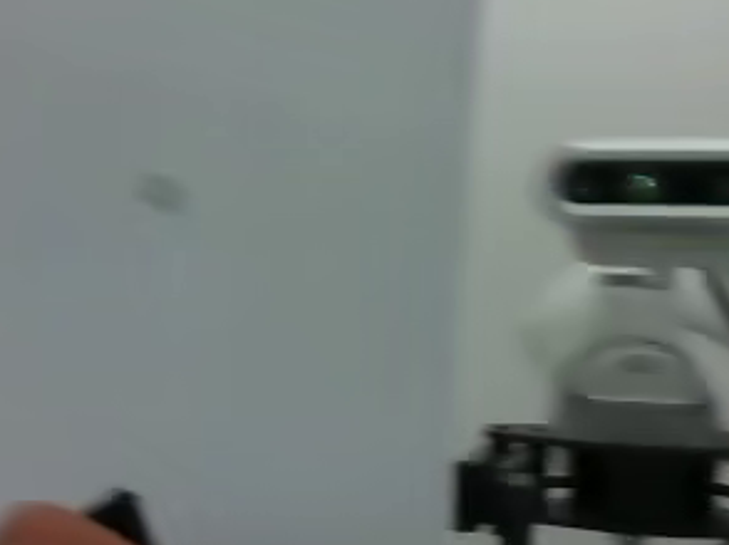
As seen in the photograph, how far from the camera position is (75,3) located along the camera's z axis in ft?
3.039

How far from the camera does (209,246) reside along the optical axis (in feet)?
3.134

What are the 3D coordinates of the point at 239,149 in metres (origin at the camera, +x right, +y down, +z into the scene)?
(-0.079, -0.078, 0.954)

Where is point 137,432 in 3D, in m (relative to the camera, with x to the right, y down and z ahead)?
(-0.144, 0.102, 0.956)

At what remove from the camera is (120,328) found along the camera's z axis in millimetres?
949

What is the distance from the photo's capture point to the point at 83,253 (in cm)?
94.0

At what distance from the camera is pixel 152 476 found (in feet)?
3.152

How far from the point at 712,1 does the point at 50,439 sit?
1.177 meters

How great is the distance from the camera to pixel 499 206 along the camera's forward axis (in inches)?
74.83

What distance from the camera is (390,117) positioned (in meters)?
0.972

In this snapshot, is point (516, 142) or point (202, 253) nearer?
point (202, 253)

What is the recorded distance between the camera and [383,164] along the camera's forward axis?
974 mm

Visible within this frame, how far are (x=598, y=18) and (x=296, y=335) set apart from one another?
40.15 inches

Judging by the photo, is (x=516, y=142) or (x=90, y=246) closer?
(x=90, y=246)

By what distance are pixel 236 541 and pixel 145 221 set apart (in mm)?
215

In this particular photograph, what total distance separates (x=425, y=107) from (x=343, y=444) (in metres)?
0.224

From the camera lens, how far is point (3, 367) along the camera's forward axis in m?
0.936

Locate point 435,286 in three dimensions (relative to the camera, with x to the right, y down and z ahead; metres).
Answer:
(0.045, 0.009, 0.987)

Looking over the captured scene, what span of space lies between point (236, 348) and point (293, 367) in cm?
3.9

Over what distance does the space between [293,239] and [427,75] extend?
0.446 feet
